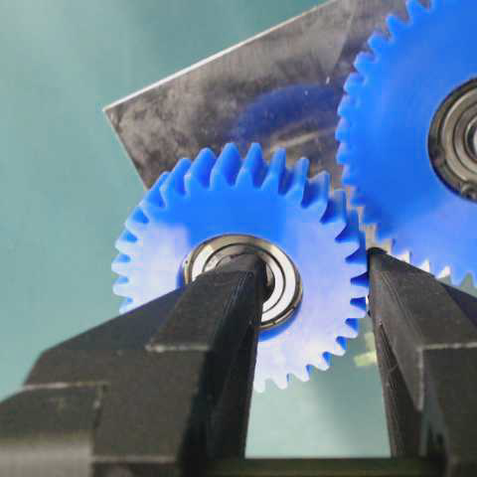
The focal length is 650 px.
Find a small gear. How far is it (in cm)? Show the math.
Position in the image: (211, 211)
Edge pixels: (145, 196), (358, 318)
Span in pixels = sqrt((358 - 145)^2 + (318 - 196)^2) = 245 px
True span ≈ 5.8 cm
Distance from the camera = focal length * true span / span in pixels = 650 * 5.8 / 245 = 15.4 cm
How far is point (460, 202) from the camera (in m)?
0.174
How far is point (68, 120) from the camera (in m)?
0.236
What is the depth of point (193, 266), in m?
0.154
